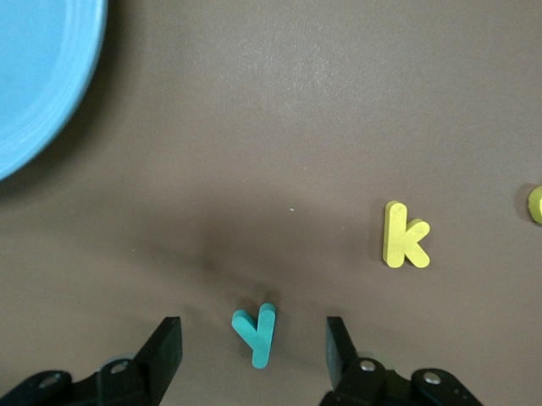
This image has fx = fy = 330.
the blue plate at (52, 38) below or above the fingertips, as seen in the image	Above
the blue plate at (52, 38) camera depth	5.7 in
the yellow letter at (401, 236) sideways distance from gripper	Right: 2.9 in
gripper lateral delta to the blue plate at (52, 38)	Left: 3.5 in
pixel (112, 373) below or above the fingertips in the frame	Below
